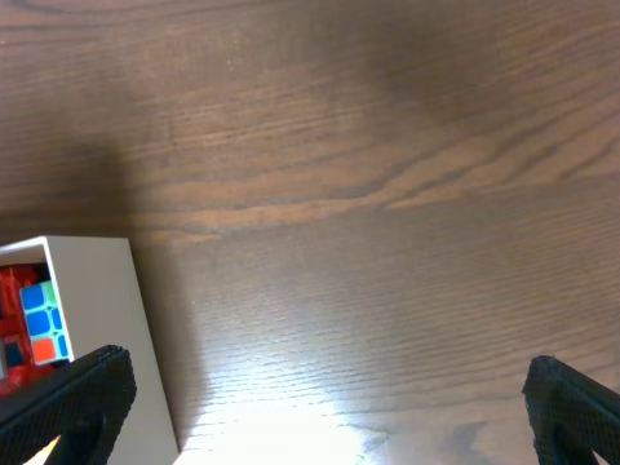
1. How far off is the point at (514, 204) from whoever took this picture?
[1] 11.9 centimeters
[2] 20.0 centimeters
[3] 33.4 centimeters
3
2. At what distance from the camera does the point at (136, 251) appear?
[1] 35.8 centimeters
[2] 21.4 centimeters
1
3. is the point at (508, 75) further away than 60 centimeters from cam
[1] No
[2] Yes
1
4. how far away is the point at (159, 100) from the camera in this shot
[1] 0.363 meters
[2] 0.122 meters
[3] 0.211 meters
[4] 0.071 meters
1
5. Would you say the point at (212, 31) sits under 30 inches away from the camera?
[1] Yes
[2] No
1
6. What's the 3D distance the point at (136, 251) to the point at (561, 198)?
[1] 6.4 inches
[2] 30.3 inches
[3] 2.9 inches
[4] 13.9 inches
4
